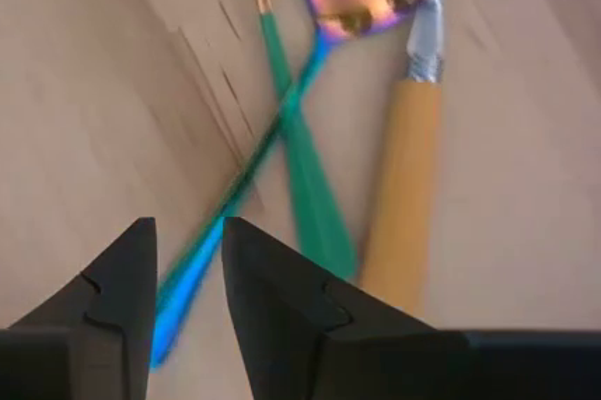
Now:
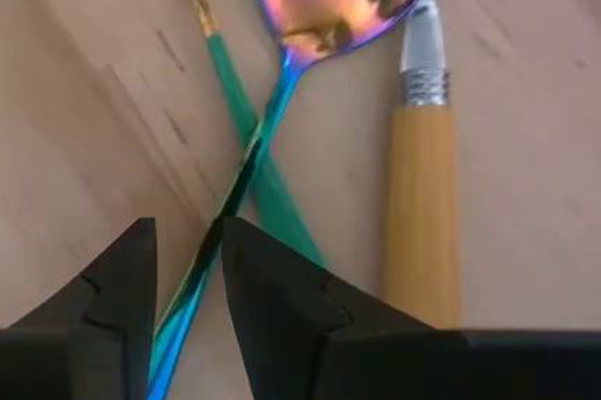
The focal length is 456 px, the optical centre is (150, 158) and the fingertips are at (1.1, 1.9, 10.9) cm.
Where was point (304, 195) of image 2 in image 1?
[322, 141]
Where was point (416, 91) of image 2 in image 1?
[417, 69]
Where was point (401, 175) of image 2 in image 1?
[396, 132]
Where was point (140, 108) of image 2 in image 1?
[201, 64]
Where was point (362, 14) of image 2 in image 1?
[381, 8]
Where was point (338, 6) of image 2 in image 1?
out of view
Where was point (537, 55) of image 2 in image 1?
[514, 50]
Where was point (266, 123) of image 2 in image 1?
[299, 85]
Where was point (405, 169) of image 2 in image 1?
[400, 128]
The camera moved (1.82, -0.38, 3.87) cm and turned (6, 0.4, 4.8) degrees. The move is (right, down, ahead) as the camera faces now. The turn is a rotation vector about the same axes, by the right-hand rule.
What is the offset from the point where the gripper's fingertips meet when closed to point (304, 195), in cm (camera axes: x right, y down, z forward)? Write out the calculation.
In image 1: (322, 141)
Lens distortion: small
Corrected for the turn = (322, 141) rotated by (-6, -0.4, -4.8) degrees = (318, 175)
Disparity in y = 175 - 195 = -20 px
Pixels from centre = 175 - 158 = 17 px
Depth = (focal length * move down - pixels from centre * move ahead) / disparity = (456 * (-0.38) - 17 * 3.87) / (-20) = (-173.28 - 65.79) / (-20) = -239.07 / (-20) = 12.0 cm
Right of the camera = (x - centre x) * depth / focal length = (304 - 150) * 12.0 / 456 = 4.1 cm
Down from the camera = (y - centre y) * depth / focal length = (195 - 158) * 12.0 / 456 = 1.0 cm
Offset = (right, down, depth) - fingertips = (4.1, 1.0, 12.0) - (1.1, 1.9, 10.9) = (3.0, -0.9, 1.1) cm
Is that point where the fingertips would close? maybe
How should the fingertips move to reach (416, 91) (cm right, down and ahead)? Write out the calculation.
In image 1: (417, 69)
Lens distortion: small
Corrected for the turn = (417, 69) rotated by (-6, -0.4, -4.8) degrees = (402, 97)
Disparity in x = 402 - 416 = -14 px
Pixels from centre = 402 - 150 = 252 px
Depth = (focal length * move right - pixels from centre * move ahead) / disparity = (456 * 1.82 - 252 * 3.87) / (-14) = (829.92 - 975.24) / (-14) = -145.32 / (-14) = 10.4 cm
Right of the camera = (x - centre x) * depth / focal length = (416 - 150) * 10.4 / 456 = 6.1 cm
Down from the camera = (y - centre y) * depth / focal length = (91 - 158) * 10.4 / 456 = -1.5 cm
Offset = (right, down, depth) - fingertips = (6.1, -1.5, 10.4) - (1.1, 1.9, 10.9) = (5.0, -3.4, -0.5) cm
Is that point where the fingertips would close? no
